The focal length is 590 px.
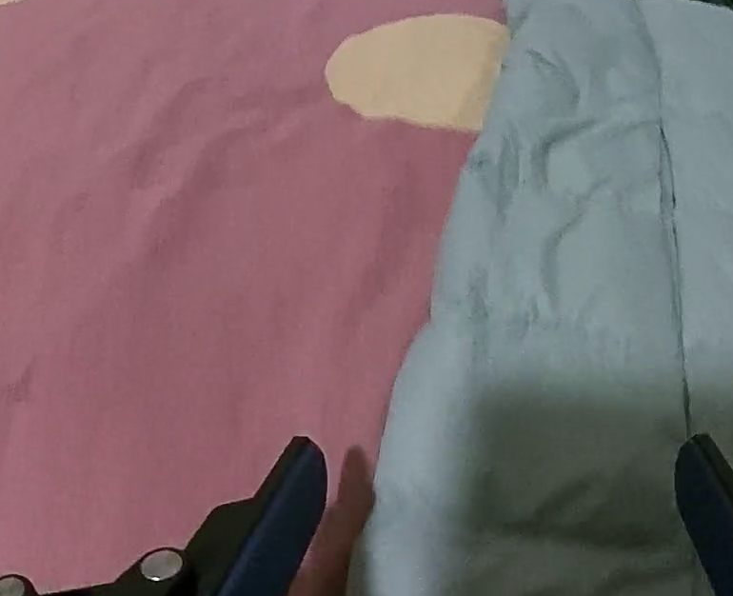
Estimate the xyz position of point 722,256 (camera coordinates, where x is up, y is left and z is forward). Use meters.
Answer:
(0.012, -0.099, 0.145)

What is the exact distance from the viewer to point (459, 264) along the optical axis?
15.3 cm

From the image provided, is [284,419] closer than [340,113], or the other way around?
[284,419]

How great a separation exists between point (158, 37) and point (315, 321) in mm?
203

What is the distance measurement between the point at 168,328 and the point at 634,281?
133 mm

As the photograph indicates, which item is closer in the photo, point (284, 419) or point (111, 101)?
point (284, 419)

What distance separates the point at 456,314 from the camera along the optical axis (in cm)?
14.4

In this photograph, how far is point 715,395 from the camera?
0.122 meters

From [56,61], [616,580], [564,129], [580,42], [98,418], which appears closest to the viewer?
[616,580]

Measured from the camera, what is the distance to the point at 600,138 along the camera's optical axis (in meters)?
0.176

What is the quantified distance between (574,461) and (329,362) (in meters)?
0.070

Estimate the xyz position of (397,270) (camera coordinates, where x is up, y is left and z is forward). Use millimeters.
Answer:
(8, -9, 176)

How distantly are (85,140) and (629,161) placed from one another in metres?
0.214

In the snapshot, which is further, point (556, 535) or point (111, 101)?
point (111, 101)

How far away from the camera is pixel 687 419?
0.393 ft

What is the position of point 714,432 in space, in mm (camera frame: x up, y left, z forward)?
(-32, -79, 117)

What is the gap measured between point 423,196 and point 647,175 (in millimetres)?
73

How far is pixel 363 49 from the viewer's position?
9.92 inches

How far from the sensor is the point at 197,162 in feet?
0.695

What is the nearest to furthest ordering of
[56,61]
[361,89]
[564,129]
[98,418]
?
[98,418], [564,129], [361,89], [56,61]

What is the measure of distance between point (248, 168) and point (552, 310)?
122 millimetres

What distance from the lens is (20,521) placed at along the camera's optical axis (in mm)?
140

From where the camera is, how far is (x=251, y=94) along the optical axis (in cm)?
23.6
